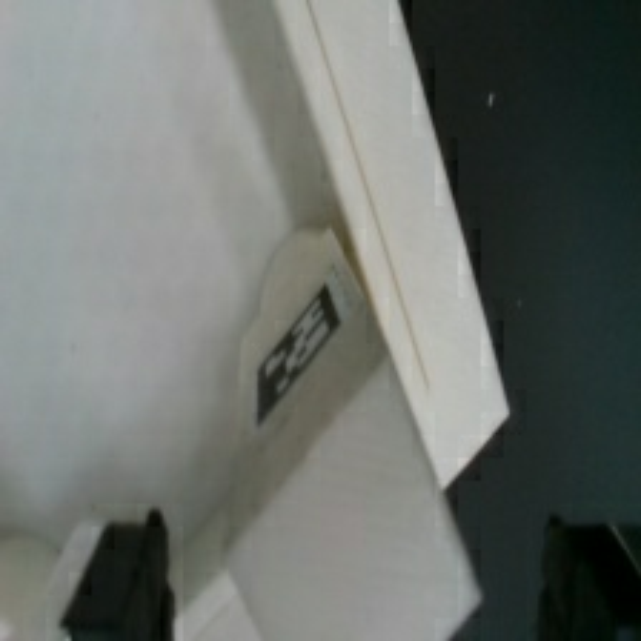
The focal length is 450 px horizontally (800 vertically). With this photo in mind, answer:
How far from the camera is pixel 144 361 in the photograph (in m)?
0.150

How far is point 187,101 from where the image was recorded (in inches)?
5.52

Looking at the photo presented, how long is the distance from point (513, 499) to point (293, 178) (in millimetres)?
115

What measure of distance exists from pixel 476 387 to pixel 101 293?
120mm

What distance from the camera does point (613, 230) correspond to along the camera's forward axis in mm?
172

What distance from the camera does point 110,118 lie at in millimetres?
138

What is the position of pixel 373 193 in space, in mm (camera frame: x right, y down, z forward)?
(14, -19, 127)

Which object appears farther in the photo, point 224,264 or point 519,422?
point 519,422

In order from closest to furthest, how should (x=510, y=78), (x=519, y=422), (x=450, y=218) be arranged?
1. (x=450, y=218)
2. (x=510, y=78)
3. (x=519, y=422)

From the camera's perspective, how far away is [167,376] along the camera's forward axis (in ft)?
0.498

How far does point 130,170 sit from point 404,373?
0.301 feet

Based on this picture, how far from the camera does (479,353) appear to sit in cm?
13.9

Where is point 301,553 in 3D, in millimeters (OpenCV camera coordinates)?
(-4, 22, 76)

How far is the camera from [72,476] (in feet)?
0.500

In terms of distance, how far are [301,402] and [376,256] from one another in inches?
1.98

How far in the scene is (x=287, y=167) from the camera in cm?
14.7

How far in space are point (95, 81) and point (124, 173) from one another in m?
0.017

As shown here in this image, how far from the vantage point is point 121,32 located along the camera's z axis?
0.135 metres

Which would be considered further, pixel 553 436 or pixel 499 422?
pixel 553 436

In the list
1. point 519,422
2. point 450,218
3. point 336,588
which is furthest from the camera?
point 519,422

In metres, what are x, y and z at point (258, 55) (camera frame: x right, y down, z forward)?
(-0.021, -0.045, 0.141)

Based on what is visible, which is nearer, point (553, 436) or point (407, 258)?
point (407, 258)

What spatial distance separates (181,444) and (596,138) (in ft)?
0.528
